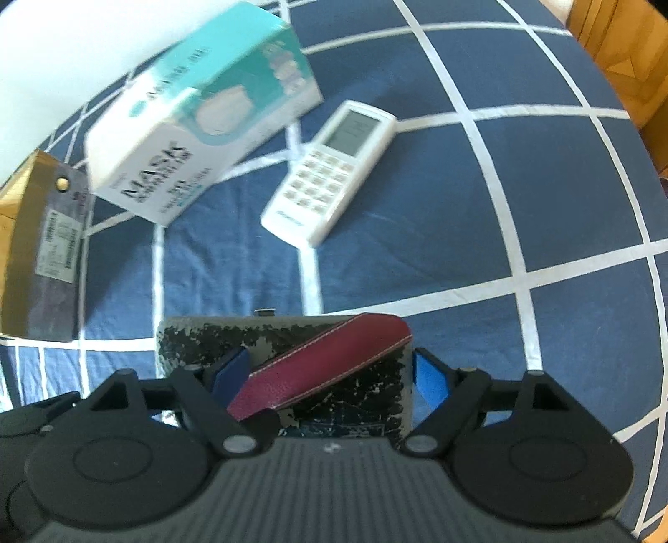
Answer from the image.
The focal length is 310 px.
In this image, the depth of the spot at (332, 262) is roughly 0.236m.
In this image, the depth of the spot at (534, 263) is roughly 0.199m.
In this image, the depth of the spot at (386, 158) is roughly 0.242m.
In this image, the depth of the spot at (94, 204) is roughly 0.339m.
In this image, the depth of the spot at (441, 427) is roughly 0.062m.
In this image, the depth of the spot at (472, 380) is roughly 0.084m.
